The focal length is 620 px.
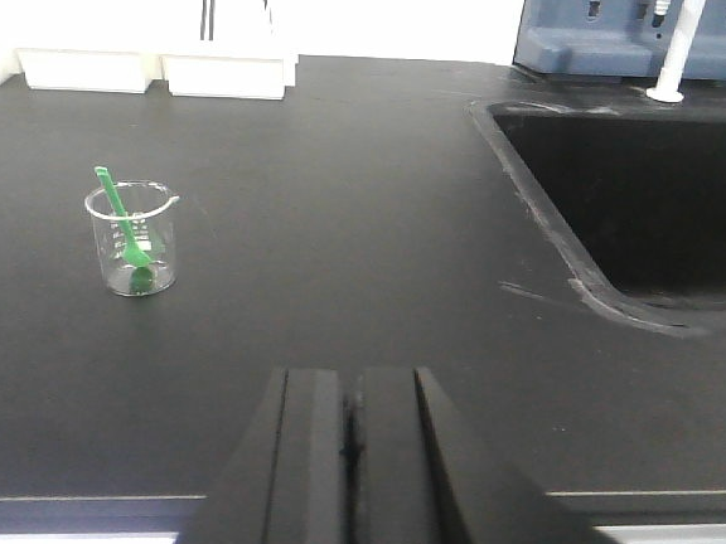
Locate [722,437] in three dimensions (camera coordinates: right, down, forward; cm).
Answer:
(18.2, 8.4, 32.6)

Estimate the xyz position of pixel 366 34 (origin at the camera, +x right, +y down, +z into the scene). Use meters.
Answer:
(0.004, -0.342, 0.889)

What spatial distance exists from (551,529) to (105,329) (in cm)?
33.6

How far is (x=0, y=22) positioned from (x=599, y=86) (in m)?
0.797

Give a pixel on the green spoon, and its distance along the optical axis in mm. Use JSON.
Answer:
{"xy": [122, 224], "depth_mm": 360}

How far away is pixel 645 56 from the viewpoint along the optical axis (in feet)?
2.699

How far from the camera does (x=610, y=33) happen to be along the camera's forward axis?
87.8cm

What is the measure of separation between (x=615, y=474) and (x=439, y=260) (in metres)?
0.191

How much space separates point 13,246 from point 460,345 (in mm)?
310

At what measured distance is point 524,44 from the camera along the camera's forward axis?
86.9 centimetres

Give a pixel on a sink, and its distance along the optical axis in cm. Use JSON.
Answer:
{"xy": [654, 195], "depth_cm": 81.2}

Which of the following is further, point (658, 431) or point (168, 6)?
point (168, 6)

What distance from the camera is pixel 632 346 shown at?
1.253 feet

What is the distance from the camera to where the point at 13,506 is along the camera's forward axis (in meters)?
0.268

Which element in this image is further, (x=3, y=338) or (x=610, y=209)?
(x=610, y=209)

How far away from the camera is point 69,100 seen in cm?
67.7

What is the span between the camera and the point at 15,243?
432 millimetres

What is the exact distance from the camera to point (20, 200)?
48.3 centimetres

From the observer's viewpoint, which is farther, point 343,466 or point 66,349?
point 66,349
